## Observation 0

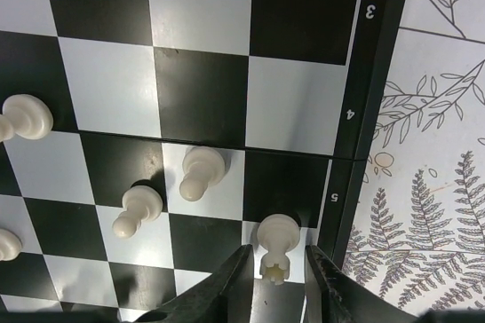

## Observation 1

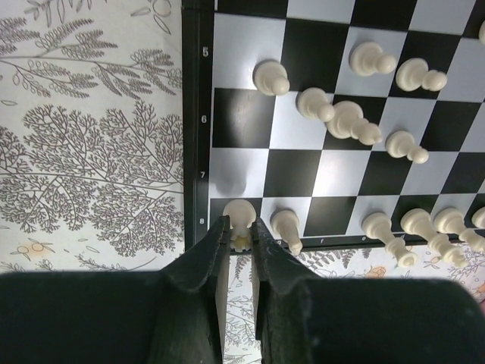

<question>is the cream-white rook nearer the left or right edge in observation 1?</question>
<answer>right</answer>
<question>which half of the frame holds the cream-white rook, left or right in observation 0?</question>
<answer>left</answer>
